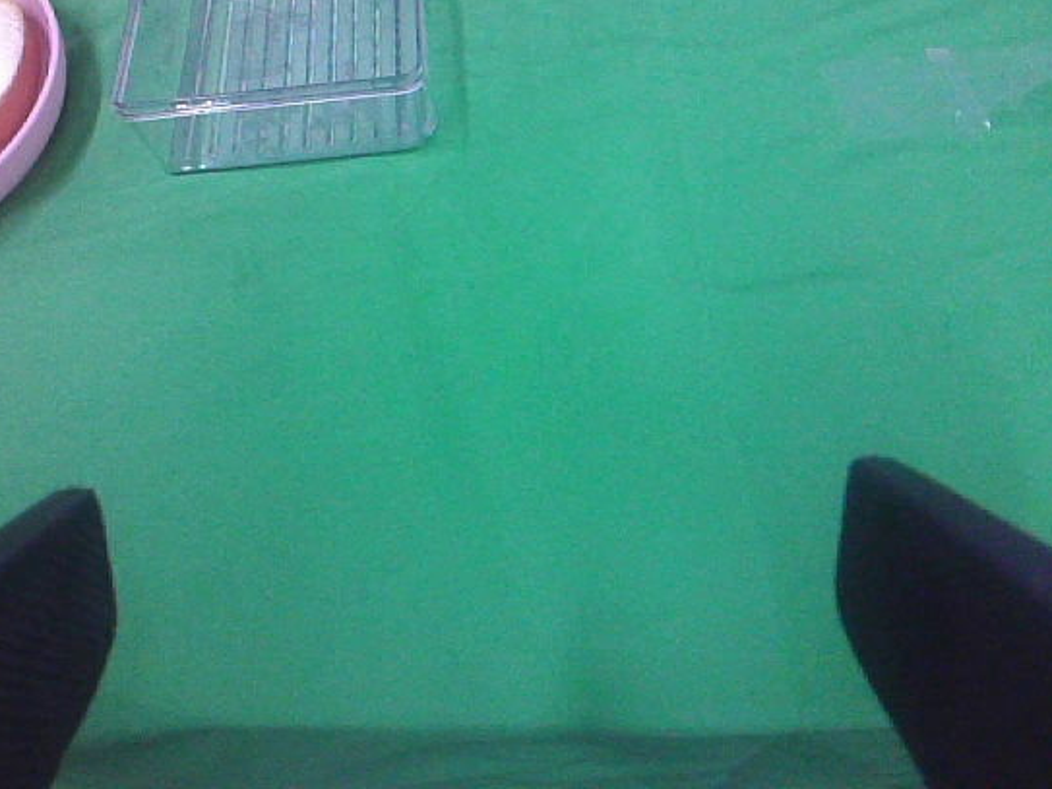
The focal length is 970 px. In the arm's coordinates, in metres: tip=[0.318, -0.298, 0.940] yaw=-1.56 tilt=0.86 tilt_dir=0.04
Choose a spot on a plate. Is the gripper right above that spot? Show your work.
Plate: at (35, 113)
Where the gripper would land: (465, 708)
Error right in the image ≈ -0.186 m
Error up in the image ≈ 0.245 m
Image right, in the arm's axes = (cos(yaw), sin(yaw)) = (cos(-1.56), sin(-1.56)) = (0.011, -1.000)
Image up, in the arm's axes = (-sin(yaw), cos(yaw)) = (1.000, 0.011)
Move = error right × image right + error up × image up = -0.186 × (0.011, -1.000) + 0.245 × (1.000, 0.011) = (0.243, 0.189) m
Goal = tip + move = (0.318, -0.298) + (0.243, 0.189) = (0.561, -0.109) m
Length of the move = √(0.243² + 0.189²) = 0.308 m
Lined up (within 0.02 m)? 0.308 ≥ 0.02, so no
